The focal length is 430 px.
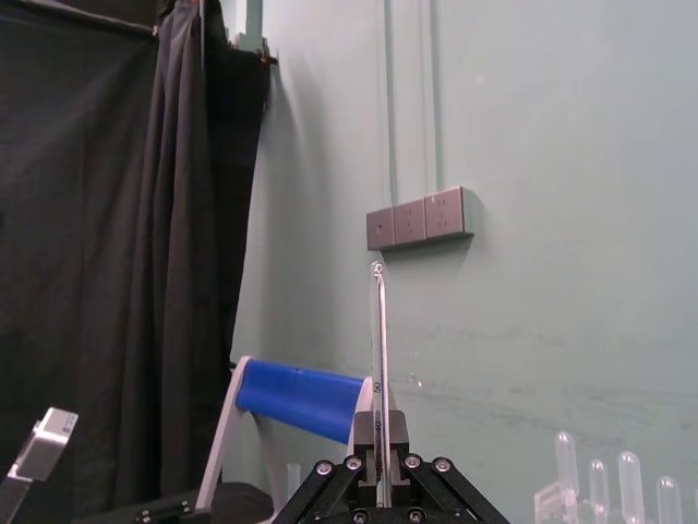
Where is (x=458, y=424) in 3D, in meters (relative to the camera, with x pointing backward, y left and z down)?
(-0.806, -0.198, 0.292)

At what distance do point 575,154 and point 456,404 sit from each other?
1.592ft

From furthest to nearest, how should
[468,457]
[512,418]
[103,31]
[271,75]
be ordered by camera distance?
[271,75], [103,31], [468,457], [512,418]

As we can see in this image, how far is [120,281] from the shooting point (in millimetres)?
1142

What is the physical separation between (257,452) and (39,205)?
907 millimetres

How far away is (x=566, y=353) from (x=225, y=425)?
0.529 metres

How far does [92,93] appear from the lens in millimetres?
1183

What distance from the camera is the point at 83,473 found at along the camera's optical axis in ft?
3.489

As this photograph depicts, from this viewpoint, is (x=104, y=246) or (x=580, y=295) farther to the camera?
(x=104, y=246)

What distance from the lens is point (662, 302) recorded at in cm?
57.4

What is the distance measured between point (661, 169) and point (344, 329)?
2.398ft

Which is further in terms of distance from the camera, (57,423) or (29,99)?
(29,99)

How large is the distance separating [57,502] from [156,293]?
1.878 ft

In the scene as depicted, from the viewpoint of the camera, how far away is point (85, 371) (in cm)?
110.0

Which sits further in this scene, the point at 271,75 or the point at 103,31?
the point at 271,75

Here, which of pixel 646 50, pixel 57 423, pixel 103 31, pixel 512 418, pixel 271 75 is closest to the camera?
pixel 57 423

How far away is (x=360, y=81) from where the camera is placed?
3.573ft

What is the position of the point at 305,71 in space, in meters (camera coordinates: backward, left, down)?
(-1.291, 0.143, -0.596)

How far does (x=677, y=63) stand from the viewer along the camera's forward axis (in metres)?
0.577

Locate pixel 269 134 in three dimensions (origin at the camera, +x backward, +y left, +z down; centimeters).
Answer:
(-143.8, 28.0, -45.0)

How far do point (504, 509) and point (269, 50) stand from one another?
4.888 ft

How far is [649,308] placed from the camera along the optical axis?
0.585m

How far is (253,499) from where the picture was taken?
77.9 centimetres
